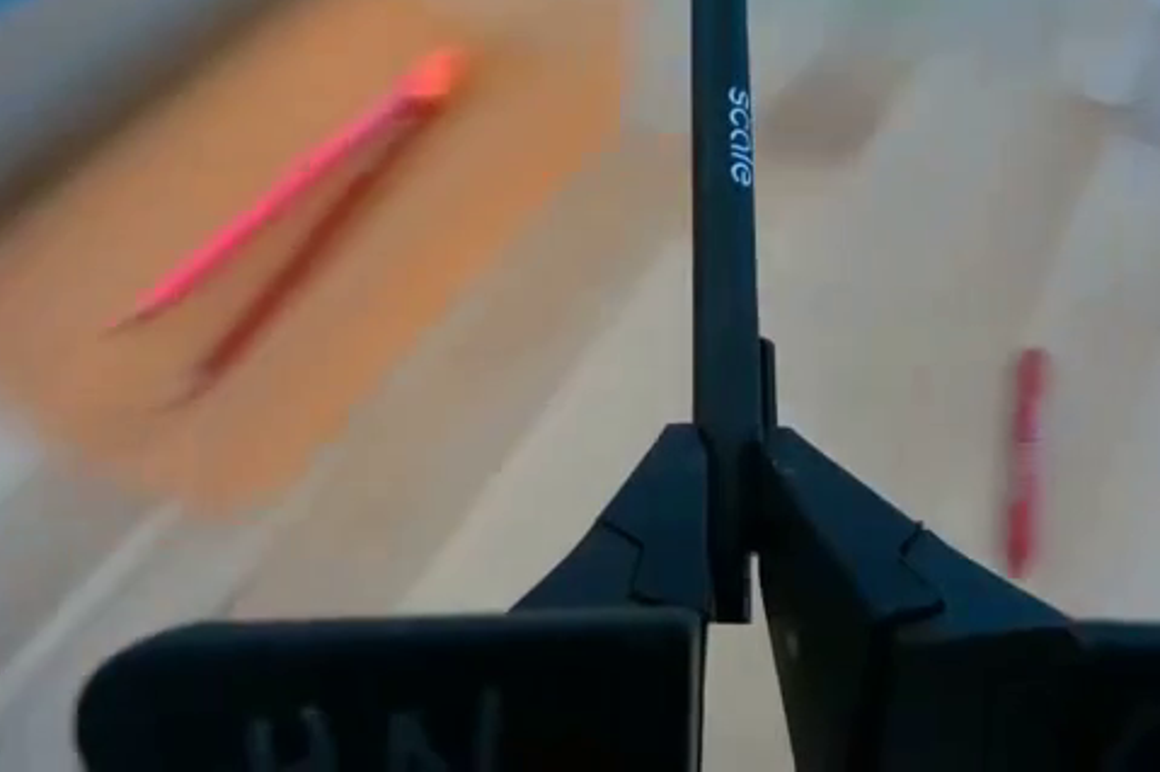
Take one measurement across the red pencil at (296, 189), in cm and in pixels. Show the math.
True span ≈ 17.8 cm
Endpoints: (138, 320), (459, 56)
Span in pixels = √((459 − 138)² + (320 − 56)²) = 416 px
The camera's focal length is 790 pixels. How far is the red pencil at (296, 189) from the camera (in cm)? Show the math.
Distance = focal length × true span ÷ span in pixels = 790 × 17.8 ÷ 416 = 33.8 cm
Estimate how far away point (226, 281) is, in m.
0.313
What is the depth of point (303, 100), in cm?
36.0
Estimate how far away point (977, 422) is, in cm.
29.2
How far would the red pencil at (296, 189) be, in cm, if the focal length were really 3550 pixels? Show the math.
Distance = focal length × true span ÷ span in pixels = 3550 × 17.8 ÷ 416 = 151.9 cm
